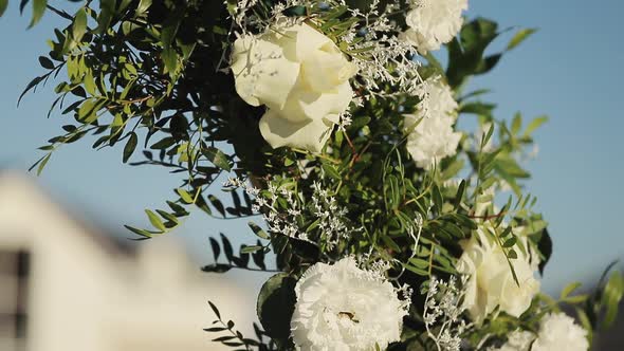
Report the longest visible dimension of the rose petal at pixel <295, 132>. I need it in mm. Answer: 47
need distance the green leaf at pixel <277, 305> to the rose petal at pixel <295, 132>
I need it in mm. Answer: 129
